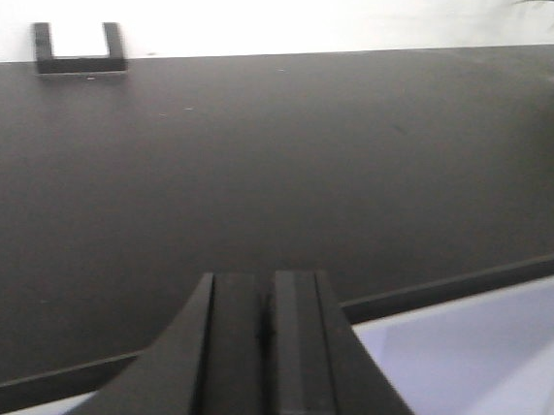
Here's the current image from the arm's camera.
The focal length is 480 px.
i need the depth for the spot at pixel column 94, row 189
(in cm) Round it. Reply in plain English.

About 47 cm from the camera.

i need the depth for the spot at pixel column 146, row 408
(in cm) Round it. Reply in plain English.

About 7 cm from the camera.

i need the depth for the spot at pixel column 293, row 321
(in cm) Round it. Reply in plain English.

About 10 cm from the camera.

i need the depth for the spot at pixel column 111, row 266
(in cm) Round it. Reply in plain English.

About 37 cm from the camera.

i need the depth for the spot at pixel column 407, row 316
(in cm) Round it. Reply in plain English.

About 38 cm from the camera.

